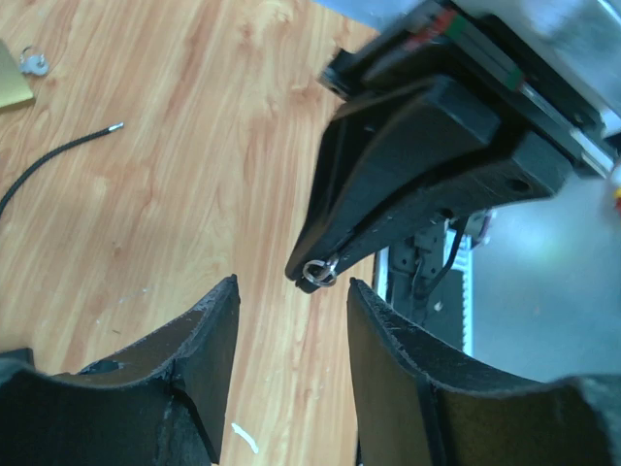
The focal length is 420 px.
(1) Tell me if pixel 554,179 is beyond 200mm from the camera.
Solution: no
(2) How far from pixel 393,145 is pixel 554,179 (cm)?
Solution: Around 4.8cm.
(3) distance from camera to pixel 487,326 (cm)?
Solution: That's 51.1cm.
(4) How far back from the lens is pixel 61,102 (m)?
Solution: Roughly 0.398m from the viewpoint.
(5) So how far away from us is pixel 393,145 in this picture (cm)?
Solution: About 13.5cm from the camera.
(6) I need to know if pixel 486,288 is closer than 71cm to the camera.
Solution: yes
